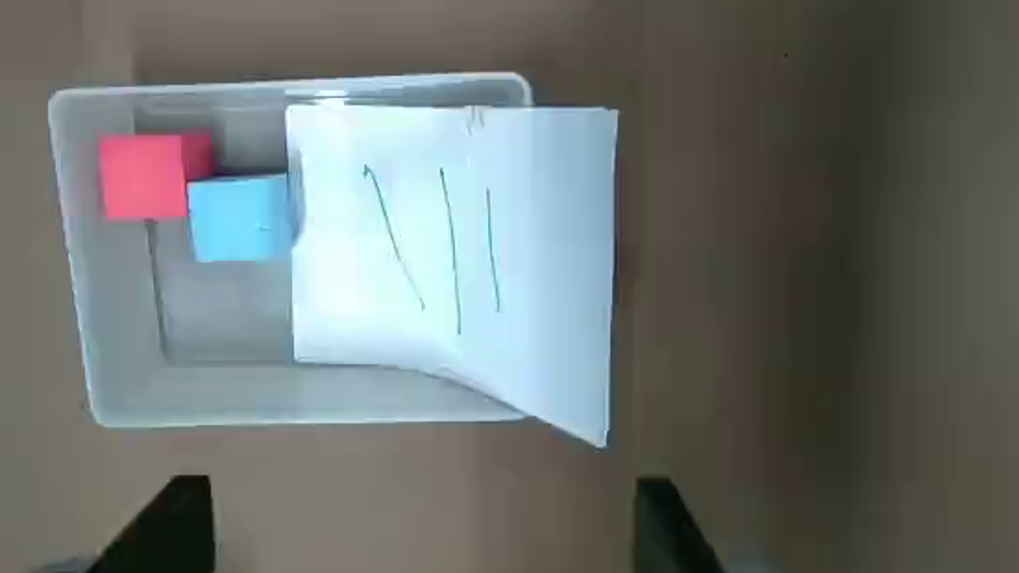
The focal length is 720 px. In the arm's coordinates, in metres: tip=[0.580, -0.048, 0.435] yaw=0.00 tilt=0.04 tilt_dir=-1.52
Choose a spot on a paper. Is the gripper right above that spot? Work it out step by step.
Paper: pixel (455, 246)
Spot straight below the gripper: (462, 231)
Error right in the picture ≈ -0.005 m
Error up in the picture ≈ -0.014 m
Picture right, in the arm's axes = (cos(yaw), sin(yaw)) = (cos(0.00), sin(0.00)) = (1.000, 0.000)
Picture up, in the arm's axes = (-sin(yaw), cos(yaw)) = (0.000, 1.000)
Move = error right · picture right + error up · picture up = -0.005 · (1.000, 0.000) + (-0.014) · (0.000, 1.000) = (-0.005, -0.014) m
Goal = tip + move = (0.580, -0.048) + (-0.005, -0.014) = (0.575, -0.062) m
Distance to move = √((-0.005)² + (-0.014)²) = 0.015 m
Lined up (within 0.02 m)? 0.015 < 0.02, so yes
